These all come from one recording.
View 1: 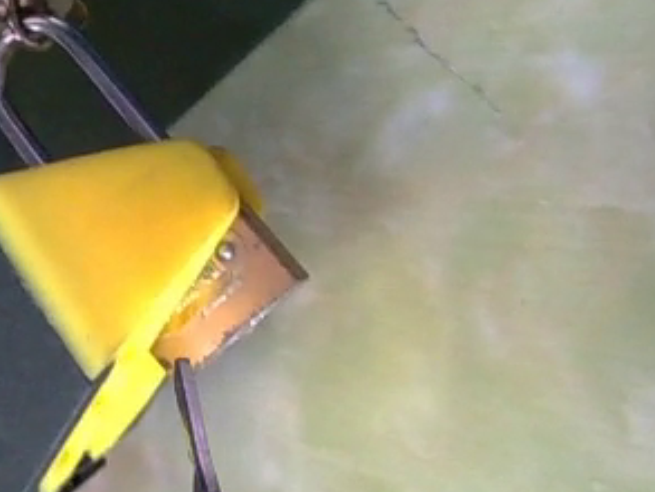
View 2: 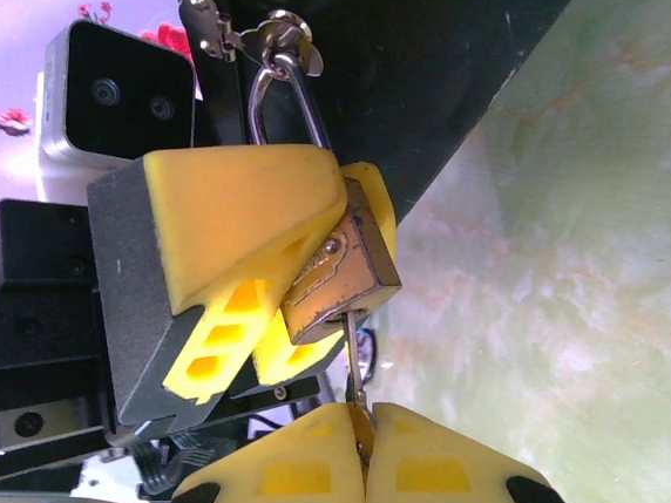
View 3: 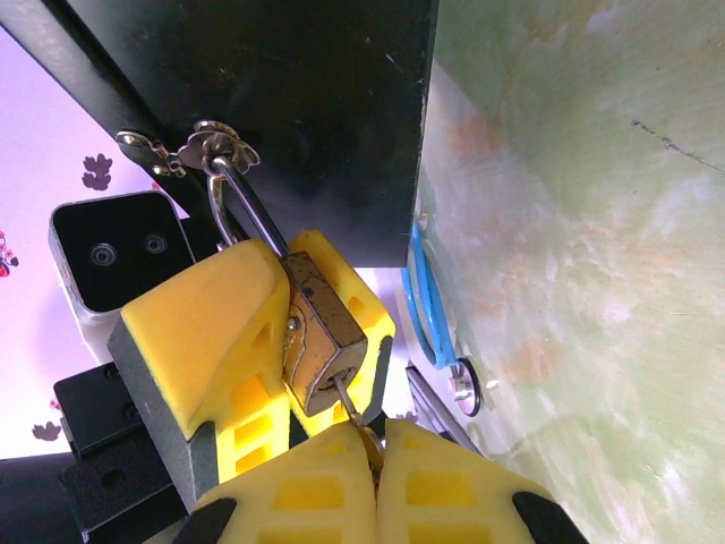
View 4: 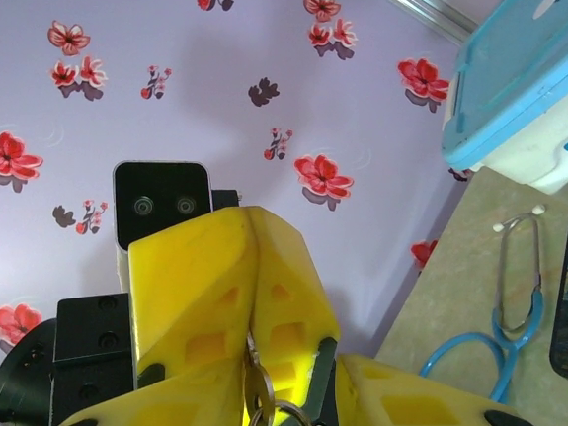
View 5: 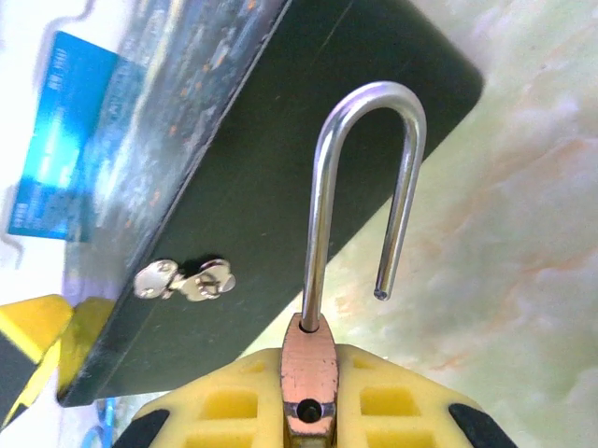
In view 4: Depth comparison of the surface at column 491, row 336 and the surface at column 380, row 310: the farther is the surface at column 380, row 310.
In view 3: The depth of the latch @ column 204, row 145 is 12.3 cm.
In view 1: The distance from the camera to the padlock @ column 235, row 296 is 14.7 cm.
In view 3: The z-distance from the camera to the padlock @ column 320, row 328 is 8.6 cm.
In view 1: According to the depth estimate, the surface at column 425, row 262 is 15.7 cm from the camera.
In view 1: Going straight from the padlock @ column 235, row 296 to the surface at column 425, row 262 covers 3.5 cm.
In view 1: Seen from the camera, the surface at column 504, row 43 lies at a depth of 14.2 cm.
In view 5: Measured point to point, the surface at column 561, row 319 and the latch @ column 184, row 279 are 12.5 cm apart.
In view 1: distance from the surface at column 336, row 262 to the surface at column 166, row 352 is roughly 4.4 cm
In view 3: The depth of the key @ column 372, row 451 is 7.8 cm.
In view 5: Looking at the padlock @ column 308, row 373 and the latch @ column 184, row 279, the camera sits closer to the padlock.
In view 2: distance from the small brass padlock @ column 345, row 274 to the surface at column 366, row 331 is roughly 26.9 cm
